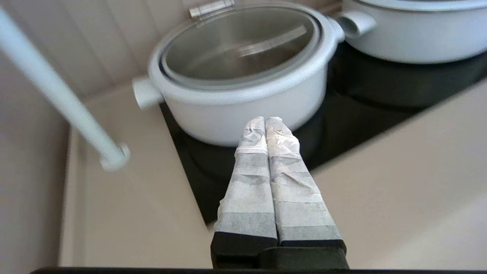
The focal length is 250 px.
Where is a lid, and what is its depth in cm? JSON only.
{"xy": [242, 46], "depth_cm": 58.7}
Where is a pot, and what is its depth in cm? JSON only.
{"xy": [239, 63], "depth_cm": 58.4}
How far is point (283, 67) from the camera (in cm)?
35.8
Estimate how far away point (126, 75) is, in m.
0.61
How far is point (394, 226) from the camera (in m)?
0.31
